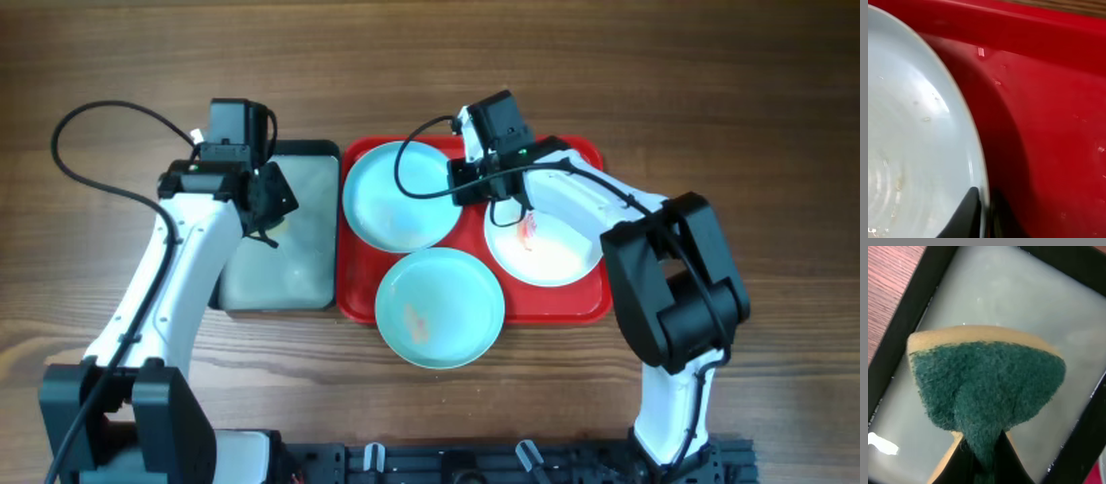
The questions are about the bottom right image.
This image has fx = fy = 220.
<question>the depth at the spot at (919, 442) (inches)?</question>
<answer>8.0</answer>
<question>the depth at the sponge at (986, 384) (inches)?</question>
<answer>2.9</answer>
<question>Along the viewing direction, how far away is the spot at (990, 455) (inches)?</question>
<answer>3.1</answer>
